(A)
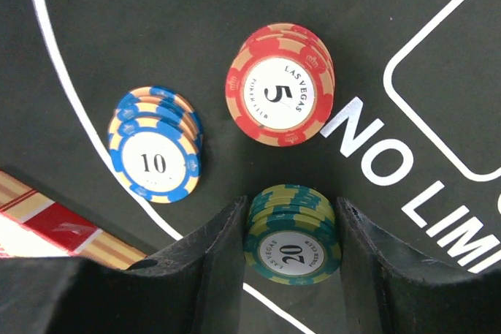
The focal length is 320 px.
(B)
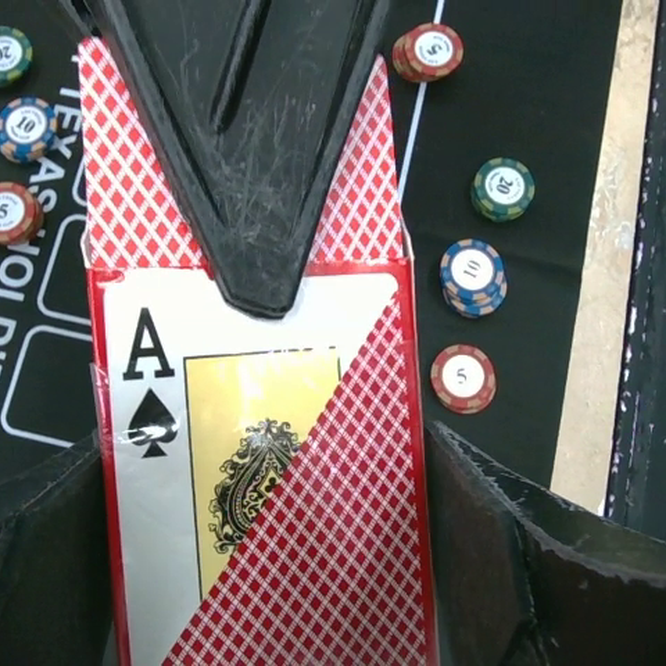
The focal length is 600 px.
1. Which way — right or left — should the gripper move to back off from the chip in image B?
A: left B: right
A
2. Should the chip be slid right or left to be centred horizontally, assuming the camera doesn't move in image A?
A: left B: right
B
